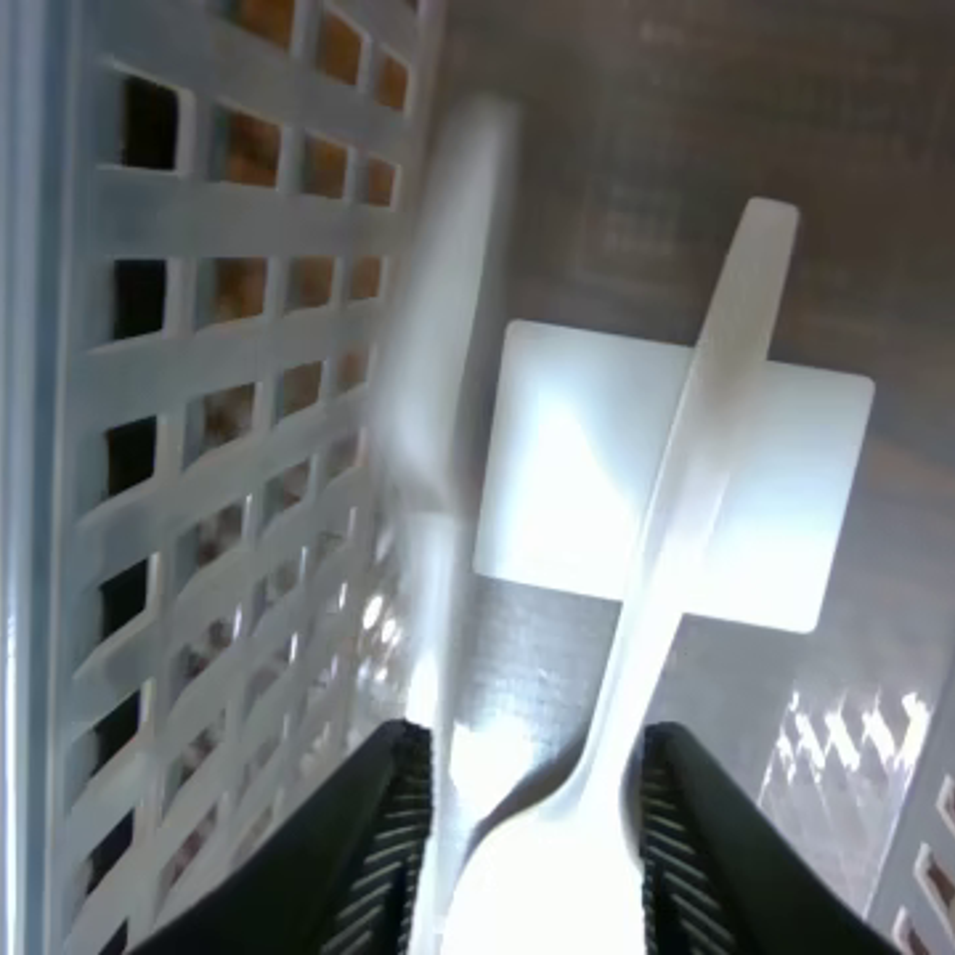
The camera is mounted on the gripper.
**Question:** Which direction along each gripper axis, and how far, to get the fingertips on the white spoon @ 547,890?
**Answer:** 0.003 m to the right; 0.070 m down; 0.045 m forward

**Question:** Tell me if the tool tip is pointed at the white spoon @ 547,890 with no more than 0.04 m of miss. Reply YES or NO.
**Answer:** NO

